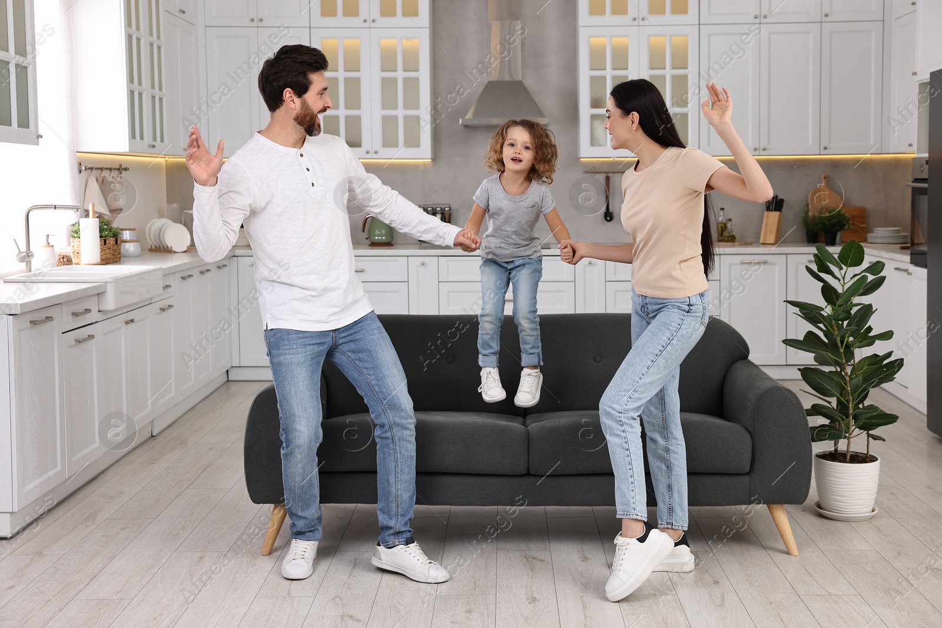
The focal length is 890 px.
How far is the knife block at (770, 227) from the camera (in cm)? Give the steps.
Edges: (773, 211), (768, 244)
True size ~ 22.8 cm
Apparent size = sqrt((773 - 768)**2 + (244 - 211)**2) = 33 px
Distance = focal length * true size / apparent size = 890 * 22.8 / 33 = 614.9 cm
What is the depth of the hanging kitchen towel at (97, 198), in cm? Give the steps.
Edges: (90, 175), (108, 216)
True size ~ 25.1 cm
Apparent size = sqrt((108 - 90)**2 + (216 - 175)**2) = 45 px
Distance = focal length * true size / apparent size = 890 * 25.1 / 45 = 496.4 cm
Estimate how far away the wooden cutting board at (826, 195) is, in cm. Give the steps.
Edges: (825, 174), (825, 214)
True size ~ 28.0 cm
Apparent size = 214 - 174 = 40 px
Distance = focal length * true size / apparent size = 890 * 28.0 / 40 = 623.0 cm
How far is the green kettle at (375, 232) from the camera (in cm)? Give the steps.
Edges: (361, 230), (393, 230)
True size ~ 21.7 cm
Apparent size = 393 - 361 = 32 px
Distance = focal length * true size / apparent size = 890 * 21.7 / 32 = 603.5 cm
